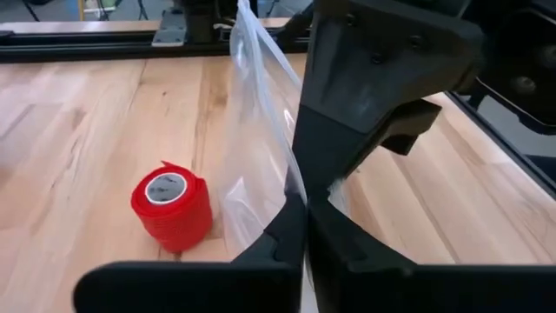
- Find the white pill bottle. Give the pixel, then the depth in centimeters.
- I don't see the white pill bottle anywhere in the frame.
